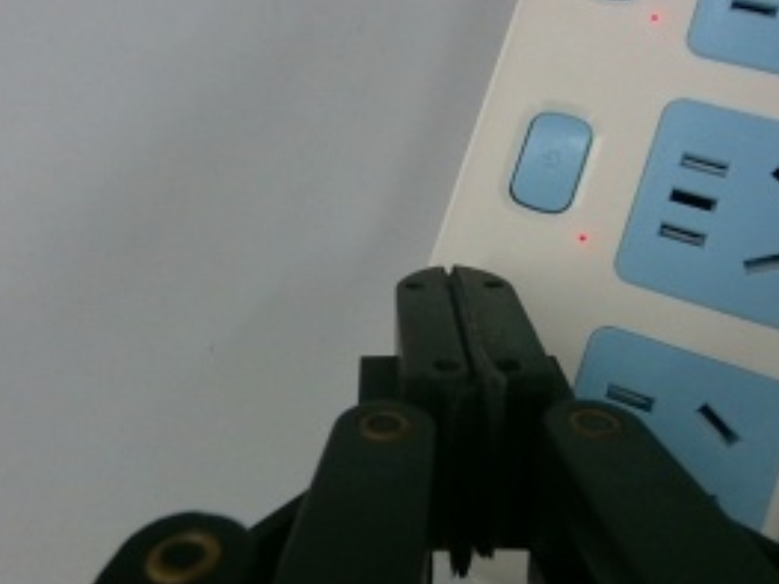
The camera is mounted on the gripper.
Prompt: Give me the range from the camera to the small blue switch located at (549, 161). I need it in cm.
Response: Approximately 11.7 cm.

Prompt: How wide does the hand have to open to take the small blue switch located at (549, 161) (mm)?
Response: Probably around 11 mm.

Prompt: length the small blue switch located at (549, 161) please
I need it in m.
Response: 0.019 m end to end.

